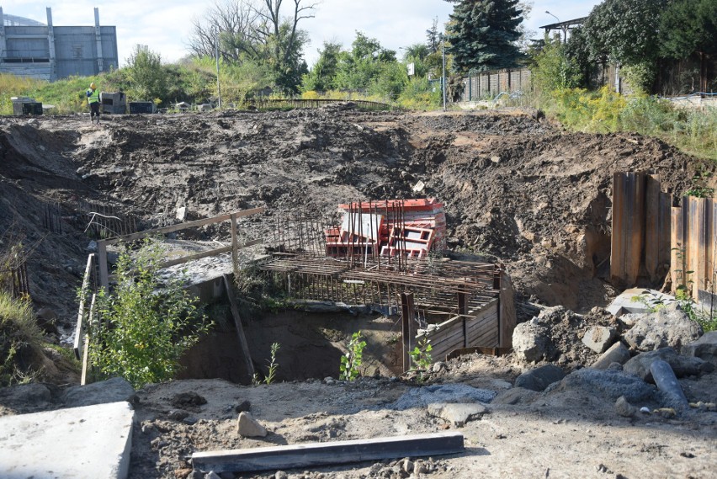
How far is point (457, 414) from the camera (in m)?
4.69
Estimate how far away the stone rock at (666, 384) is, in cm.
494.1
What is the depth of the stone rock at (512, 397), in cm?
507.8
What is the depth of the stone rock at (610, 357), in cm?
603.9
